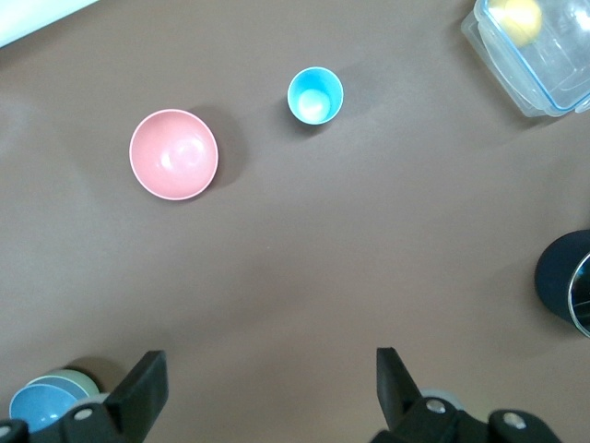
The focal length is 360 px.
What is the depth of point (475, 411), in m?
0.65
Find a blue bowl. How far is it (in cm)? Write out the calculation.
Pixel: (316, 92)
Edges: (315, 66), (315, 124)
Size in pixels = 124 − 66 = 58 px
Physical size ≈ 9.1 cm
Distance from the camera = focal length × physical size / size in pixels = 360 × 9.1 / 58 = 56.5 cm
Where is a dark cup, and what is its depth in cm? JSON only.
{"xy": [562, 272], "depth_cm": 54.1}
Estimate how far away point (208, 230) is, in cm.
60.6
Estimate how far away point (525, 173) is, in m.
0.58
